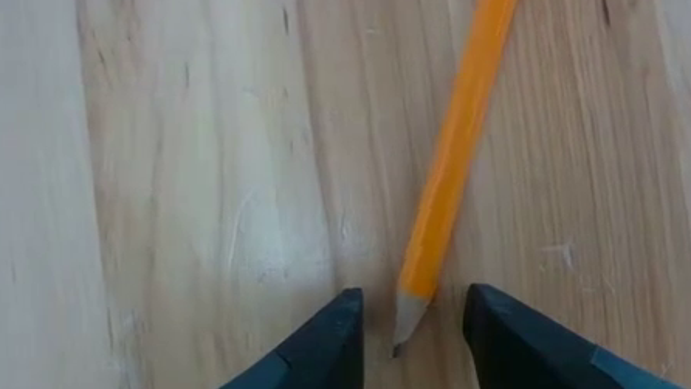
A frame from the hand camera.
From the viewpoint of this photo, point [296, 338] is 3.1 inches away.
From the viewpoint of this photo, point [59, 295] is 4.1 inches away.
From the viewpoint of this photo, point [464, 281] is 3.8 inches away.
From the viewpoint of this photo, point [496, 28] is 3.7 inches away.
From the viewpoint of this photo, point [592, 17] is 3.7 inches away.
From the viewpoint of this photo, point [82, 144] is 4.1 inches away.
